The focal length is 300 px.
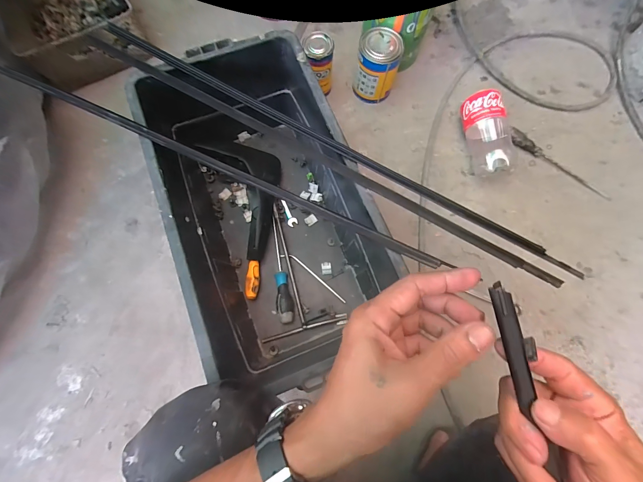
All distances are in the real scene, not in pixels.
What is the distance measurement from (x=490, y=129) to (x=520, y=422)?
68.9cm

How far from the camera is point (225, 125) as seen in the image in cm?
72.5

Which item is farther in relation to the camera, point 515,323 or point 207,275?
point 207,275

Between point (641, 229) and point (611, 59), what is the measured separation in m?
0.481

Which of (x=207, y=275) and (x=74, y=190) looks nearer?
(x=207, y=275)

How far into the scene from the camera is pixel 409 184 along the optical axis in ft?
1.568

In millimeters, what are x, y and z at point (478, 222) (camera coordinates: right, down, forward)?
(243, -29, 467)

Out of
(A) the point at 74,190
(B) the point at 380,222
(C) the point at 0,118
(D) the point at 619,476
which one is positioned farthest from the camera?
(A) the point at 74,190

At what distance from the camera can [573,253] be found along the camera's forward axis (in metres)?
0.729

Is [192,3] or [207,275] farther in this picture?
[192,3]

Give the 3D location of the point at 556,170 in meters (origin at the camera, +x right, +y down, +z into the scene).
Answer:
(0.601, -0.181, 0.771)

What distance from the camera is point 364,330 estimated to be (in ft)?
0.652

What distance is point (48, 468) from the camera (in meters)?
0.584

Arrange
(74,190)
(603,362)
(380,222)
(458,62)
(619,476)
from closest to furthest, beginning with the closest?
(619,476), (380,222), (603,362), (74,190), (458,62)

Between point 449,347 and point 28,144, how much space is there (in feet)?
2.780

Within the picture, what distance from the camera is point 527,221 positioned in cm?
75.1

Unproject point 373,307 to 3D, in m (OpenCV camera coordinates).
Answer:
(0.036, 0.045, 0.205)

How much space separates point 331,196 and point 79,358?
645 mm

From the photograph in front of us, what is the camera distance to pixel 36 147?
25.74 inches

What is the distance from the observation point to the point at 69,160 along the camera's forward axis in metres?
0.743

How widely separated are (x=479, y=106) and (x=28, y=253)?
1112mm

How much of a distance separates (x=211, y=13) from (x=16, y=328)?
3.027ft

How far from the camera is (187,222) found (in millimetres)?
512
